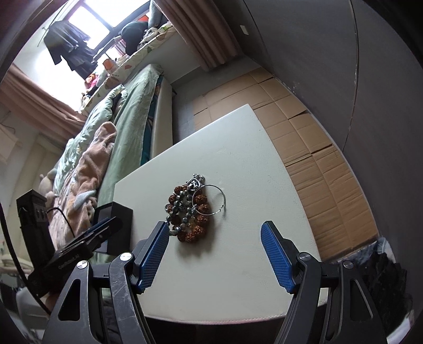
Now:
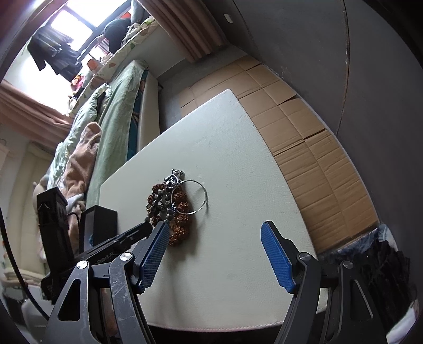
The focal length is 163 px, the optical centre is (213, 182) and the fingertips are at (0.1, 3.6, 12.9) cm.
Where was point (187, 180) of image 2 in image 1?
[208, 184]
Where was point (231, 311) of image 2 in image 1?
[243, 304]
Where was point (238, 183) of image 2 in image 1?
[255, 190]
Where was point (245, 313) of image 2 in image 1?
[256, 307]
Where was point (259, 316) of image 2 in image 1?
[270, 309]
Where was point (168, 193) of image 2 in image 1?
[189, 195]
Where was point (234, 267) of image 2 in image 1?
[247, 264]
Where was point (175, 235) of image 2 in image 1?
[194, 233]
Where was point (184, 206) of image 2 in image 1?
[205, 207]
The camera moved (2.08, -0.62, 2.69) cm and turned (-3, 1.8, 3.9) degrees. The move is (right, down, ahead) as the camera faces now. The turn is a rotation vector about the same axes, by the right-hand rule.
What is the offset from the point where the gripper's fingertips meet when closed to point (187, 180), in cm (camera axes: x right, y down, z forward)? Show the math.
Same point in image 1: (208, 184)
Lens distortion: small
Corrected for the turn = (208, 184) rotated by (3, -1.8, -3.9) degrees = (203, 176)
Shift in x = 203 − 187 = 16 px
Pixels from centre = 203 − 213 = -10 px
Depth = (focal length × move right − pixels from centre × move ahead) / shift = (163 × 2.08 − (-10) × 2.69) / 16 = (339.04 − (-26.9)) / 16 = 365.94 / 16 = 22.9 cm
Right of the camera = (x − centre x) × depth / focal length = (187 − 213) × 22.9 / 163 = -3.7 cm
Down from the camera = (y − centre y) × depth / focal length = (180 − 182) × 22.9 / 163 = -0.3 cm
Offset = (right, down, depth) − fingertips = (-3.7, -0.3, 22.9) − (0.1, 3.6, 12.9) = (-3.8, -3.9, 10.0) cm
Between the fingers? no
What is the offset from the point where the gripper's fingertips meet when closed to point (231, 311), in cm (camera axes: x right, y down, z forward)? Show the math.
Same point in image 1: (243, 304)
Lens distortion: too large to triangulate
Estimated depth ≈ 14.6 cm
Right of the camera ≈ 2.0 cm
Down from the camera ≈ 15.2 cm
Offset = (right, down, depth) − fingertips = (2.0, 15.2, 14.6) − (0.1, 3.6, 12.9) = (1.9, 11.6, 1.7) cm
Between the fingers? no
